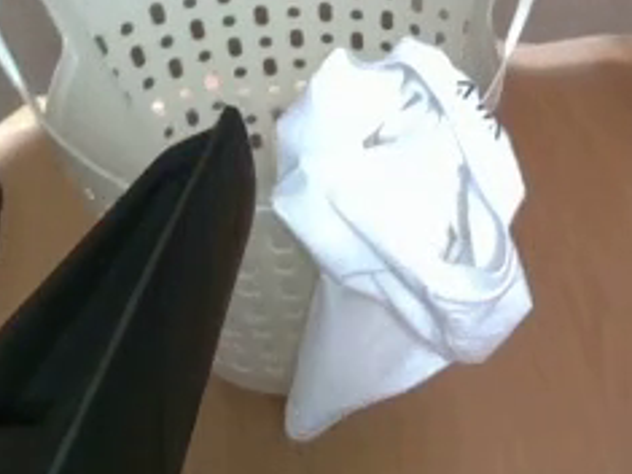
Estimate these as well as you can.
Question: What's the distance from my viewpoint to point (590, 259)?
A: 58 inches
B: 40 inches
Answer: B

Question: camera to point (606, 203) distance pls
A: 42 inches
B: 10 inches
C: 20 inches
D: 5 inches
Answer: A

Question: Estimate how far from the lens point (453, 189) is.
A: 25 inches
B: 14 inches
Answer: A

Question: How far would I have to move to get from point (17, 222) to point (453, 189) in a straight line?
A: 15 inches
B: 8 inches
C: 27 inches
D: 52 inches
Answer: C

